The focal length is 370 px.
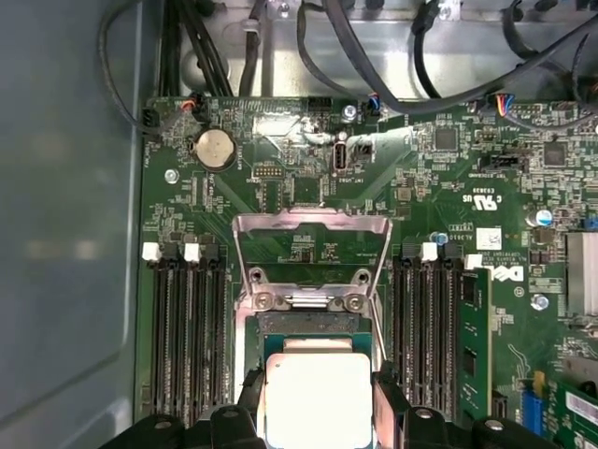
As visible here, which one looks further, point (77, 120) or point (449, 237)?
point (449, 237)

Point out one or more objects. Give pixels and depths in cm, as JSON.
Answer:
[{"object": "green stick", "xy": [472, 341], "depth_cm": 17.4}]

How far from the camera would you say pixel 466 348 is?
18.0cm

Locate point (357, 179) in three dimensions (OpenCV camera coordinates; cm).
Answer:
(3.2, -2.7, 19.8)

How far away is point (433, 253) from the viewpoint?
0.583 feet

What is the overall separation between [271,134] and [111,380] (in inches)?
5.75

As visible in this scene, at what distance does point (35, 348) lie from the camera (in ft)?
0.407

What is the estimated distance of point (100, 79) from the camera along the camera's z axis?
0.529 ft

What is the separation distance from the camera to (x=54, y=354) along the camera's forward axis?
135 millimetres

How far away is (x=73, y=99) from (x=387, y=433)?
16.7 centimetres

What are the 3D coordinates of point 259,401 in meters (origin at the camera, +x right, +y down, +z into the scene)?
(-0.013, 0.059, 0.127)

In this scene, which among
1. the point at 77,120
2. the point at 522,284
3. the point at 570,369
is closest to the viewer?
the point at 77,120

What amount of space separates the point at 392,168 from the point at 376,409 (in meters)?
0.118

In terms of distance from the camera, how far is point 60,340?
0.137m

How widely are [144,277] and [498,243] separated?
0.188m

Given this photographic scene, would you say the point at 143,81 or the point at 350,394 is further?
the point at 143,81

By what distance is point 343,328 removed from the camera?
189mm

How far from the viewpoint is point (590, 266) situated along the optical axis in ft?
0.606
